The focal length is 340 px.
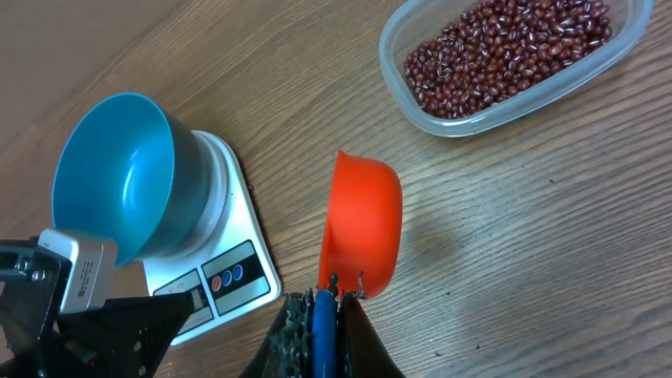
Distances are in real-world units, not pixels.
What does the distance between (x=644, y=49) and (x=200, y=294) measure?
44.2 centimetres

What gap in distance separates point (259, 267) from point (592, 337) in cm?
27.1

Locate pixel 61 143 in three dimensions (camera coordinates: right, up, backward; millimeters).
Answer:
(-433, 70, -538)

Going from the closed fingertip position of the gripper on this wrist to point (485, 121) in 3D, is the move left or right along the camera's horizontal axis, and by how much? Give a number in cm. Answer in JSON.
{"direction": "right", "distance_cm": 10.1}

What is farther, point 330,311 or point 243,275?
point 243,275

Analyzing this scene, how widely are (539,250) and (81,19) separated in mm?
607

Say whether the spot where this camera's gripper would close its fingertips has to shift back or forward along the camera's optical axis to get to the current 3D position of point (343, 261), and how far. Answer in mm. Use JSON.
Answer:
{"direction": "forward", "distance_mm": 29}

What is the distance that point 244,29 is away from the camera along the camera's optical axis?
0.425m

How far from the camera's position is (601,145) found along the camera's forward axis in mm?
255

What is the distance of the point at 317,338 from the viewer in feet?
0.221

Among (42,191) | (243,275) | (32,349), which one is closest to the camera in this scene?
(32,349)

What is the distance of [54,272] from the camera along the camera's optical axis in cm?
17.8

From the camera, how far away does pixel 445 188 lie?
0.965 feet

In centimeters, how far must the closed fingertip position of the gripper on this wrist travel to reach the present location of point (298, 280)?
24.7

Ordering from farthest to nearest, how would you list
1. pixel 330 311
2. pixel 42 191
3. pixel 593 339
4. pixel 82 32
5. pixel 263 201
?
1. pixel 42 191
2. pixel 82 32
3. pixel 263 201
4. pixel 593 339
5. pixel 330 311

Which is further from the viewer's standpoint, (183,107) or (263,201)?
(183,107)

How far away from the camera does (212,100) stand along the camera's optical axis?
16.65 inches

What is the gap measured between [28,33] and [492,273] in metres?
0.630

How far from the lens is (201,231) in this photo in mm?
340

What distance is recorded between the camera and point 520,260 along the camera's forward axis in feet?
0.859

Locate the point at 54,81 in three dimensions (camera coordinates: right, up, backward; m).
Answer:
(-0.440, 0.167, -0.533)

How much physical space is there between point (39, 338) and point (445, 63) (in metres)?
0.320

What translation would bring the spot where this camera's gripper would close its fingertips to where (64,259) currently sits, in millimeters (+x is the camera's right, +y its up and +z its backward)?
(-142, -4, -85)

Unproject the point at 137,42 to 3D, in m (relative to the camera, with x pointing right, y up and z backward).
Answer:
(-0.295, 0.218, -0.510)

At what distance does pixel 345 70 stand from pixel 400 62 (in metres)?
0.089

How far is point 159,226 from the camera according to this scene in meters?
0.280

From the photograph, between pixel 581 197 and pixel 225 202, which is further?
pixel 225 202
